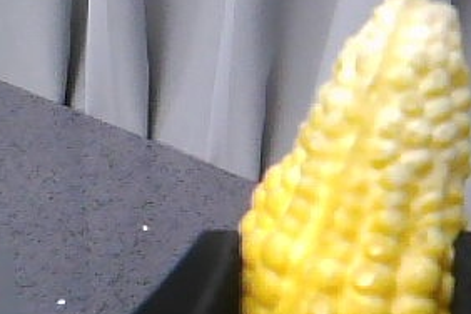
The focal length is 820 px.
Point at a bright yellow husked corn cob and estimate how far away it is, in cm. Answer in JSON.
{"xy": [349, 229], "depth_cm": 10.2}
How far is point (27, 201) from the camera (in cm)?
65.0
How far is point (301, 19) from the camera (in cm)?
68.3
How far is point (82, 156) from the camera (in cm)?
70.7
